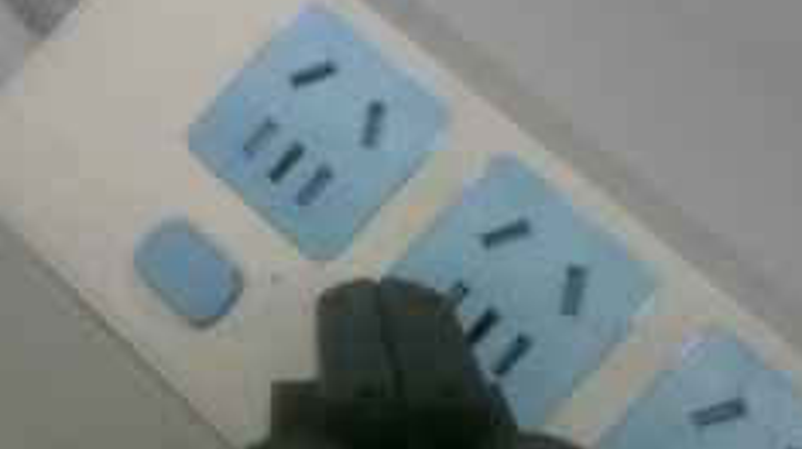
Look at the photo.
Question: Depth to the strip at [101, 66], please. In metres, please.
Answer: 0.133 metres

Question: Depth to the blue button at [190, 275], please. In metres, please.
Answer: 0.126 metres

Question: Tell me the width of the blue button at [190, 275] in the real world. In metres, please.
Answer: 0.012 metres

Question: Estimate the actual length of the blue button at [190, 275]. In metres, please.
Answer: 0.018 metres

